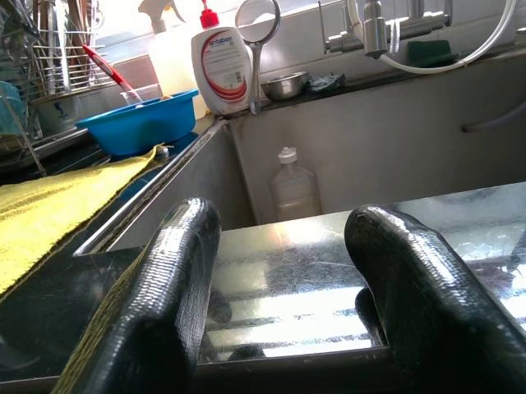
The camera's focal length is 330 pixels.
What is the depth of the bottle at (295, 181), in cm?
56.9
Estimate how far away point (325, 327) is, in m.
0.09
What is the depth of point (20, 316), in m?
0.14
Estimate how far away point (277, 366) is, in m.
0.09
